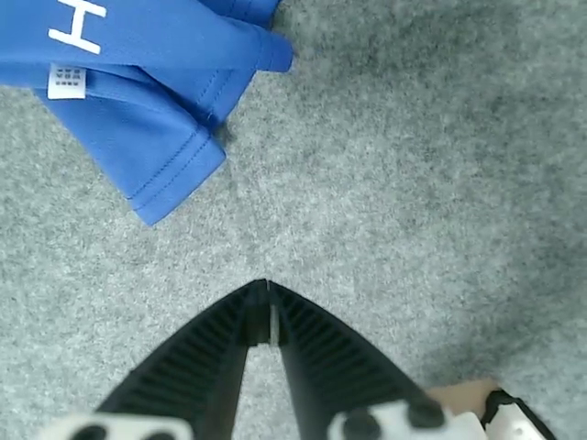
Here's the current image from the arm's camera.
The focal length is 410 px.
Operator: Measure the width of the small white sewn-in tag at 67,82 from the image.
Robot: Around 1.4 cm, I'd say.
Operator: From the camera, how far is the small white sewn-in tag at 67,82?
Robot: Its depth is about 16.4 cm.
